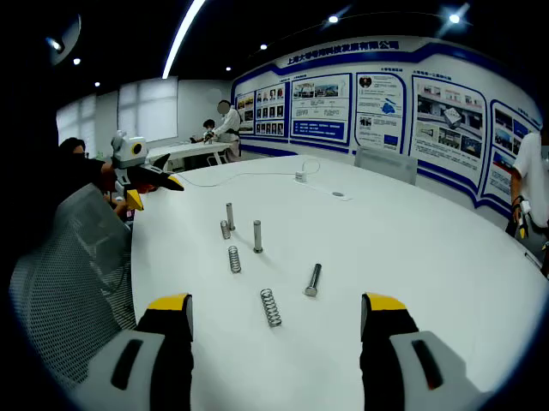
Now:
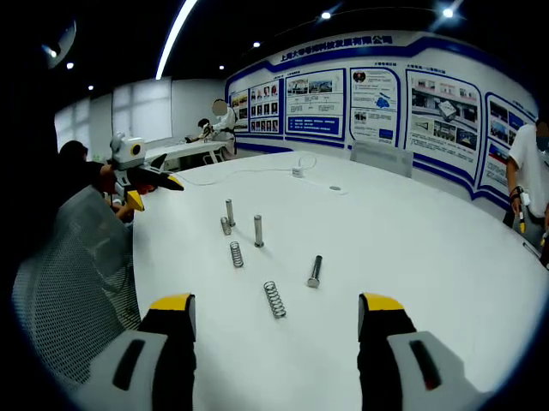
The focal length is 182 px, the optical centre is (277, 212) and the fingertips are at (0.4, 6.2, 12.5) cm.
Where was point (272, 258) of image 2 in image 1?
[270, 264]
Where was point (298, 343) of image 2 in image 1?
[294, 352]
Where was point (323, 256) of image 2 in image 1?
[322, 264]
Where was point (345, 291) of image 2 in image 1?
[343, 298]
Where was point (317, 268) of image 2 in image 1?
[316, 277]
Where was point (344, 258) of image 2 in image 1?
[344, 265]
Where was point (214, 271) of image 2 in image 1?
[212, 274]
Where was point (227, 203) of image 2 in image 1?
[228, 206]
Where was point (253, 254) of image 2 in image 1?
[251, 260]
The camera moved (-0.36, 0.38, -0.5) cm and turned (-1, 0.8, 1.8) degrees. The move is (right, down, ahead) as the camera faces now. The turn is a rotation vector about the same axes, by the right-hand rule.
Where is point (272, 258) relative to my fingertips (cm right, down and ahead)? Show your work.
Match in image 1: (270, 264)
Lens distortion: small
Corrected for the turn = (270, 264) rotated by (1, -0.8, -1.8) degrees = (269, 261)
Disparity in x = 269 − 272 = -3 px, too small to triangulate
Estimated depth ≈ 28.6 cm
Right of the camera ≈ -0.8 cm
Down from the camera ≈ 7.4 cm
From the fingertips = (right, down, depth) − fingertips = (-0.8, 7.4, 28.6) − (0.4, 6.2, 12.5) = (-1.2, 1.2, 16.1) cm
Would the fingertips close on that exact spot? no
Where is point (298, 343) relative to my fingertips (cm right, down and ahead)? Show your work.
Match in image 1: (294, 352)
Lens distortion: too large to triangulate
Estimated depth ≈ 15.6 cm
Right of the camera ≈ 2.3 cm
Down from the camera ≈ 14.1 cm
From the fingertips = (right, down, depth) − fingertips = (2.3, 14.1, 15.6) − (0.4, 6.2, 12.5) = (1.9, 7.9, 3.1) cm
Would the fingertips close on that exact spot? no
